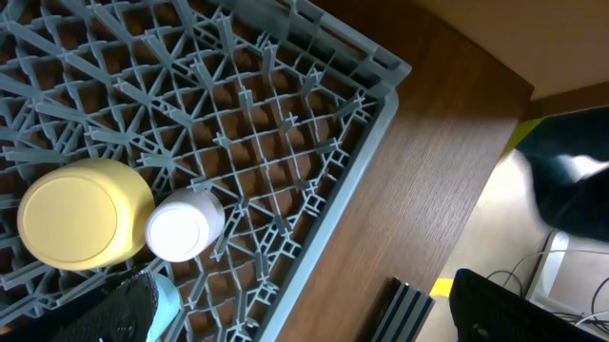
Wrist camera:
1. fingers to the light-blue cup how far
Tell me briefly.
approx 303 millimetres
